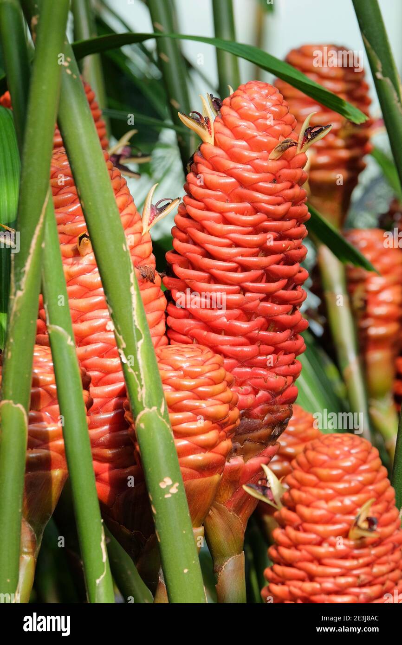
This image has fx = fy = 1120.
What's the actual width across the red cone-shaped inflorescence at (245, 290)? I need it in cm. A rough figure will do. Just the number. 7
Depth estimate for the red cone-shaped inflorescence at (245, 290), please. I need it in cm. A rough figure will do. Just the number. 57
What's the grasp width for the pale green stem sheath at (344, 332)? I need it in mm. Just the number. 17
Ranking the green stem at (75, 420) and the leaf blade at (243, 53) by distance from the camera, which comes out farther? leaf blade
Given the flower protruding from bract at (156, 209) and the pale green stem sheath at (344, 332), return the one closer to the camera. flower protruding from bract
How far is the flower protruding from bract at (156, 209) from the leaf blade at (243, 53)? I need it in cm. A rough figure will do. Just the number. 10
